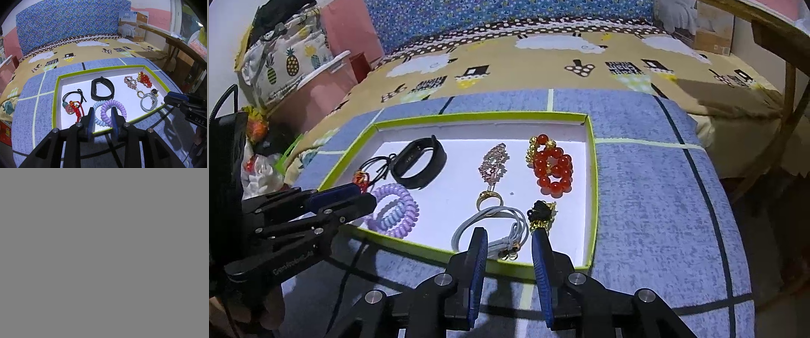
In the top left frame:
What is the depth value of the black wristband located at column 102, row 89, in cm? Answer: 19.8 centimeters
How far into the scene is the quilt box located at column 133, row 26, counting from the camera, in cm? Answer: 81.4 centimeters
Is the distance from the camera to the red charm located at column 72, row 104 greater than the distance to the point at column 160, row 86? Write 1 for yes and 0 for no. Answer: 0
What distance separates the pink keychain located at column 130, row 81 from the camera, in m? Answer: 0.217 meters
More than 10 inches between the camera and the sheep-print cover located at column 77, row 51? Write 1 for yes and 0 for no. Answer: 1
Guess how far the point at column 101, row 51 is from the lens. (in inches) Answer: 22.8 inches
